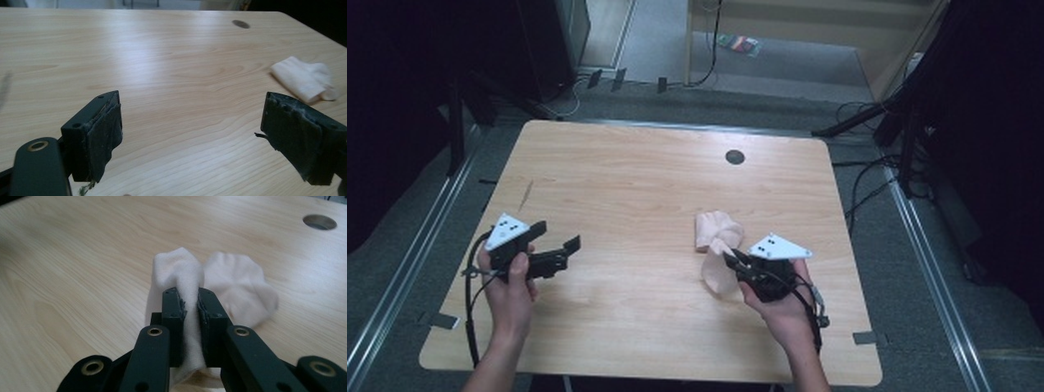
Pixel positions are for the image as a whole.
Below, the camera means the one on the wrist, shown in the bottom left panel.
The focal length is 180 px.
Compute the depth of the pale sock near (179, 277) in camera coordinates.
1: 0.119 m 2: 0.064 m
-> 1
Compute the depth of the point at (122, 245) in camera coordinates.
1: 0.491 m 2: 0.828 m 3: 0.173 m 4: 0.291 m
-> 4
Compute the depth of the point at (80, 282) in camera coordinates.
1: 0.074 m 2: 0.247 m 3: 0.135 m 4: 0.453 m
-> 2
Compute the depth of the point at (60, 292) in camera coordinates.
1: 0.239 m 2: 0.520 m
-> 1
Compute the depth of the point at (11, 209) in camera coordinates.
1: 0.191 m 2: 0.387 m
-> 2
